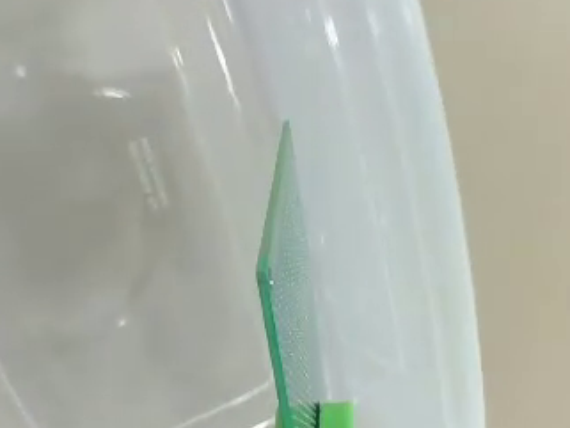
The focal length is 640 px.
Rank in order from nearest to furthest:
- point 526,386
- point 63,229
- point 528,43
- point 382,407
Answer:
point 63,229
point 382,407
point 528,43
point 526,386

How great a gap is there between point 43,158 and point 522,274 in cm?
25.6

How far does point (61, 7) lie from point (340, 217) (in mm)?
134

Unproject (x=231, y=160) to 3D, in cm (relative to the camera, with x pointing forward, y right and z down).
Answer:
(26.4, -2.2, -2.2)

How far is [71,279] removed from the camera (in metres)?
0.252

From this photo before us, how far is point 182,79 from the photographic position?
249mm

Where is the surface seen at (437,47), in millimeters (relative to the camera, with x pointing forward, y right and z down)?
(290, 71, -78)

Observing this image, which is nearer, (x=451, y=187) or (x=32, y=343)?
(x=451, y=187)

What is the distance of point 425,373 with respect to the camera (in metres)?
0.230

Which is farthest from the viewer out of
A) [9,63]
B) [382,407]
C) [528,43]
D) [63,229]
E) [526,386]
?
[526,386]

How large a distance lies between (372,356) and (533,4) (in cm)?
19.5

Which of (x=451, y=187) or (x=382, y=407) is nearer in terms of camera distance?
(x=451, y=187)

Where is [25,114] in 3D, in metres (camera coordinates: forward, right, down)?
(0.230, -0.098, -0.039)

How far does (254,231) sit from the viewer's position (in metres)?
0.277

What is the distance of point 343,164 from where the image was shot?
23.0 centimetres

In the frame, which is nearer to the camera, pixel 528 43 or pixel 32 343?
pixel 32 343

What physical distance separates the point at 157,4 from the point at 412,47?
4.48 inches

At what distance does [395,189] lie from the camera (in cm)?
20.5

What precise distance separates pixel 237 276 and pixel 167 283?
31 millimetres

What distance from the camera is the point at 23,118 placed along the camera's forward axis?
0.756 feet

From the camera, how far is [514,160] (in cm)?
32.2

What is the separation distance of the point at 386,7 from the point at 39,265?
0.166 meters

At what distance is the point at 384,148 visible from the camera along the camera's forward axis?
201 millimetres
